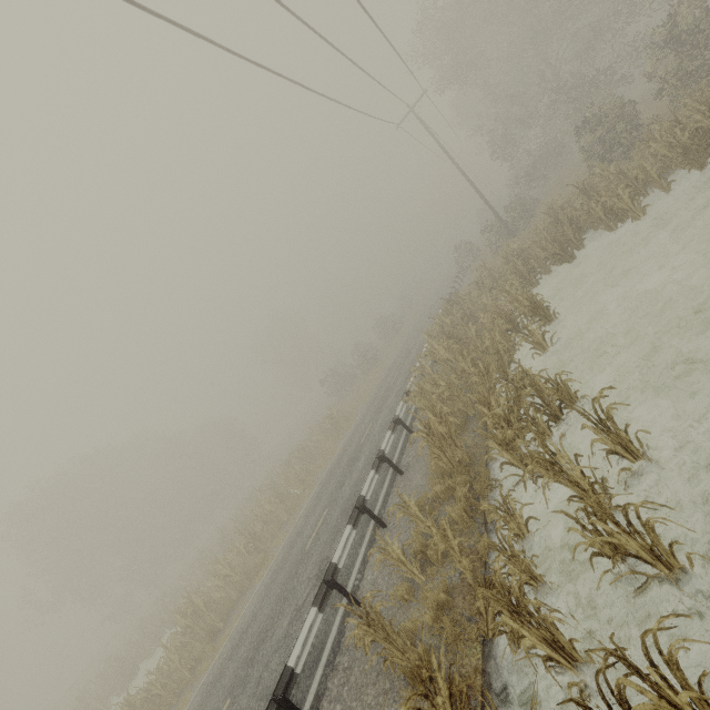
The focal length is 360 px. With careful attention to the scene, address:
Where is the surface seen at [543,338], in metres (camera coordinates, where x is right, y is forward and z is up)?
(5.21, 9.83, 0.45)

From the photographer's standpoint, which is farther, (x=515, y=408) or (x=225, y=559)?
(x=225, y=559)

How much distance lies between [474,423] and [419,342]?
52.5 feet

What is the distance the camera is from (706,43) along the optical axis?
1362 cm

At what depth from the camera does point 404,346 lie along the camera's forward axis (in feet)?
100

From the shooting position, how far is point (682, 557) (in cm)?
429

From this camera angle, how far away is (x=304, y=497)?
62.8 feet

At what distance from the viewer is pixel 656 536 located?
366 centimetres

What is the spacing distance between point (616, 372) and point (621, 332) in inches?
61.1

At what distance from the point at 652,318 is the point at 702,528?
542cm

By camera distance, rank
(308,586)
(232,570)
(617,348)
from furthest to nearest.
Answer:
1. (232,570)
2. (308,586)
3. (617,348)

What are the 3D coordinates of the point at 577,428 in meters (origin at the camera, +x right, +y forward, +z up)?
(4.47, 7.14, -1.48)

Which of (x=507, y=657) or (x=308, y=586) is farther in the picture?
(x=308, y=586)

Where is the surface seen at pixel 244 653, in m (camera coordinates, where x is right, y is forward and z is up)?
(-3.00, 9.66, -8.13)

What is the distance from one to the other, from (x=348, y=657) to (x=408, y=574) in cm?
194

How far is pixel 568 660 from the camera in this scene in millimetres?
3865

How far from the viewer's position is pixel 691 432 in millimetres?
5375

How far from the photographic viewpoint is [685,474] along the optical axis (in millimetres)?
4996

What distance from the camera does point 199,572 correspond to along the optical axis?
25344 millimetres

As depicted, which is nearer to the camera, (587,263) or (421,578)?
(421,578)

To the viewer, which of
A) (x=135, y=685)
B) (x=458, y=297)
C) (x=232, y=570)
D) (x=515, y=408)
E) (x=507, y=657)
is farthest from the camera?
(x=135, y=685)

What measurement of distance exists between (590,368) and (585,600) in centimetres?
549
